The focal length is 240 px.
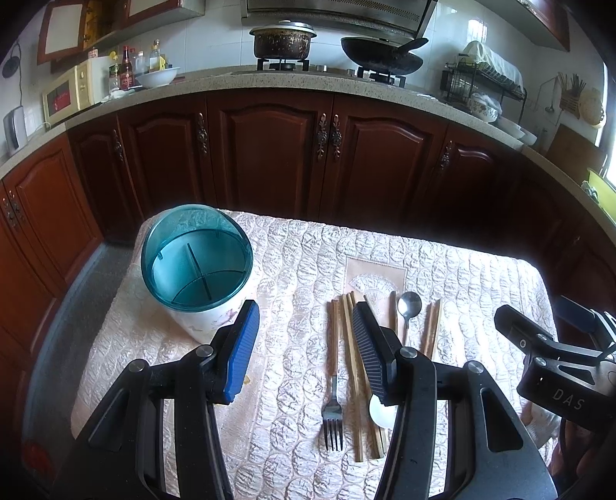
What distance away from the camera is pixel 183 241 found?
260 mm

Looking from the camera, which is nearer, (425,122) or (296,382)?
(296,382)

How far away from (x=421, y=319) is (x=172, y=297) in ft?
1.131

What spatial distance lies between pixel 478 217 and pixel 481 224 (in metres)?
0.050

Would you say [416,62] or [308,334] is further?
[416,62]

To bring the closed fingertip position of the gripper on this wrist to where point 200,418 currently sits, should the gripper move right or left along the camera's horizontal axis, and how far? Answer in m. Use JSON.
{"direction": "left", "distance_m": 0.028}

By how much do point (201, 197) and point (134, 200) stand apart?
1.163ft

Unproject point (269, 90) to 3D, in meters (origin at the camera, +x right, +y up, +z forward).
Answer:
(-0.105, 0.478, 0.582)

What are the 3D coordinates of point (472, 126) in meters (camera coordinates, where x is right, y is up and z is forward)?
(0.577, 0.432, 0.578)

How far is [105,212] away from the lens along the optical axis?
0.885 m

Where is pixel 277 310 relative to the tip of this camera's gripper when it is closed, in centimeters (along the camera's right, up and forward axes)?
(-3.9, -4.8, 19.5)

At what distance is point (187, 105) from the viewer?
0.595m

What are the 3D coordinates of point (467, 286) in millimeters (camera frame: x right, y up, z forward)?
(292, -63, 349)

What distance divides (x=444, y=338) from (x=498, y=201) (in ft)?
2.902

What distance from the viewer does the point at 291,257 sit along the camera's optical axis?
1.211ft

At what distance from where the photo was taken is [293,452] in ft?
0.613

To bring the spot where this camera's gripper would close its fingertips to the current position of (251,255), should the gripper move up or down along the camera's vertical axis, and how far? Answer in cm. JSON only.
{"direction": "up", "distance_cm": 3.0}

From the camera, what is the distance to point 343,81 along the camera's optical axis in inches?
21.38

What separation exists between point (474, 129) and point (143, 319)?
1.033m

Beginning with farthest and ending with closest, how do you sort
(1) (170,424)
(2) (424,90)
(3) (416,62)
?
(2) (424,90) > (3) (416,62) > (1) (170,424)

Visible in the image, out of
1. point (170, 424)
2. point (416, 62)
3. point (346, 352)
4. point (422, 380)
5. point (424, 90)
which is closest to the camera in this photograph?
point (422, 380)

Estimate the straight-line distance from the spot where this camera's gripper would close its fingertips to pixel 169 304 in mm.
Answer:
140

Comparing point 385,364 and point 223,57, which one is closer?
point 385,364

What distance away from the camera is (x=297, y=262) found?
0.368m

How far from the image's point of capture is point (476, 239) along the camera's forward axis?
0.925 meters

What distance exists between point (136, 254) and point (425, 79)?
145.4 cm

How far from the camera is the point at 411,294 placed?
0.342 meters
